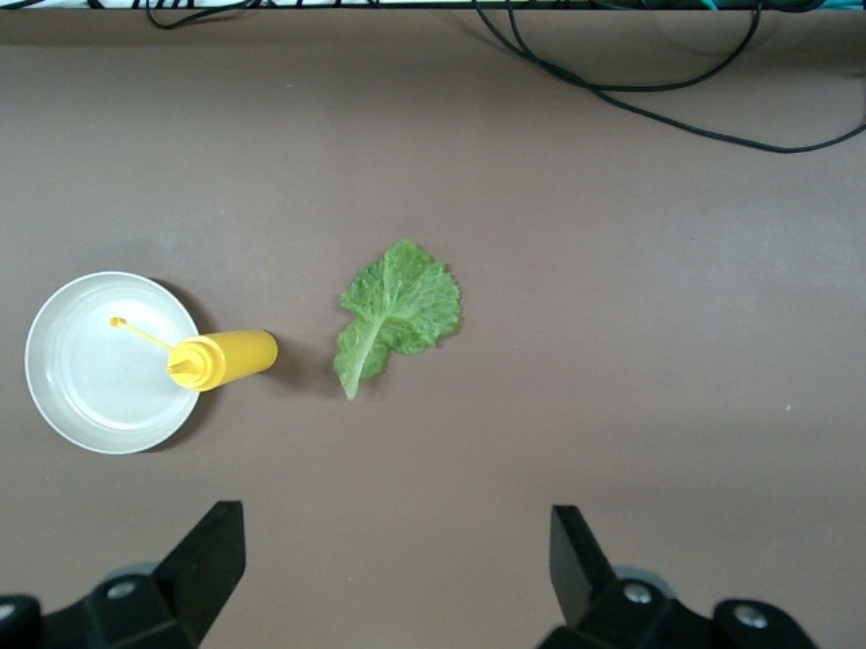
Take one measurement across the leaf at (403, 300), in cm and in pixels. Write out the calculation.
Physical size ≈ 14.5 cm
Opposite edges: (336, 345), (448, 272)
Apparent size = √((448 - 336)² + (345 - 272)²) = 134 px
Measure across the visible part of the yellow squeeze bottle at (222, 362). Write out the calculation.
Physical size ≈ 4.7 cm
Opposite edges: (218, 332), (225, 383)
Apparent size = √((225 - 218)² + (383 - 332)²) = 51 px
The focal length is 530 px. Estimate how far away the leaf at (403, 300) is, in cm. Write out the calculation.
Depth = focal length · physical size / apparent size = 530 · 14.5 / 134 = 57.4 cm
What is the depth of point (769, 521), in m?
0.56
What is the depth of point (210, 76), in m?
0.57
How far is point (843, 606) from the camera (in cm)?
56.1
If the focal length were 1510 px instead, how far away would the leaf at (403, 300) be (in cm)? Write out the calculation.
Depth = focal length · physical size / apparent size = 1510 · 14.5 / 134 = 163.4 cm
